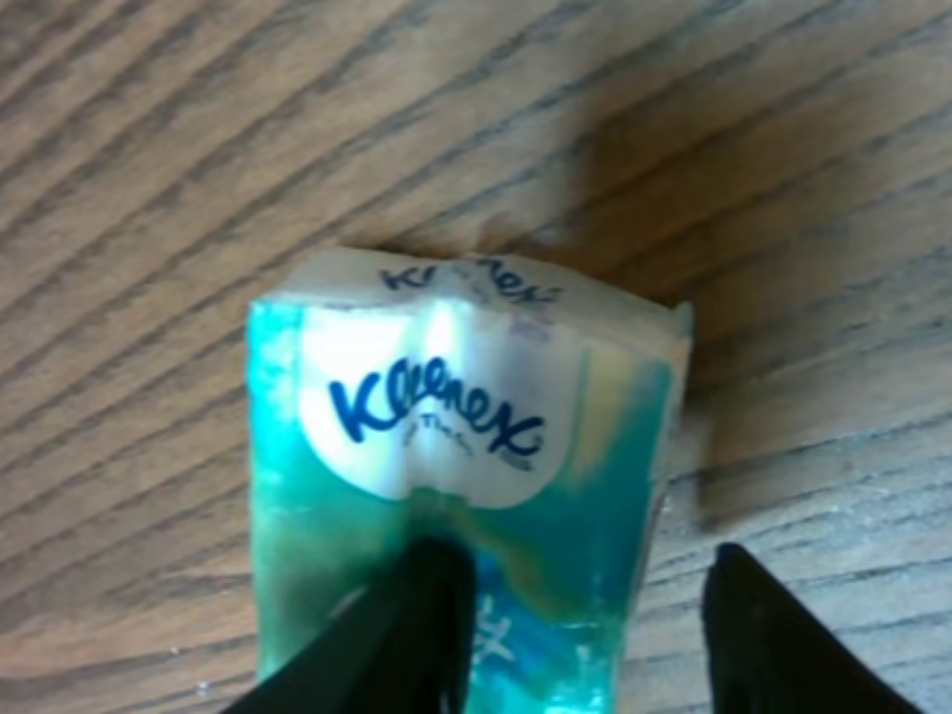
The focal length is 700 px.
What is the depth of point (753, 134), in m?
0.09
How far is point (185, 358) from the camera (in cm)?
10.8
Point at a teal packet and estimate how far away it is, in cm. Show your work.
Pixel: (465, 381)
Opposite edges: (251, 443), (652, 512)
Apparent size = √((652 − 251)² + (512 − 443)²) = 407 px
Real size ≈ 5.0 cm
Depth = focal length × real size / apparent size = 700 × 5.0 / 407 = 8.6 cm
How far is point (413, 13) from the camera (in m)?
0.09
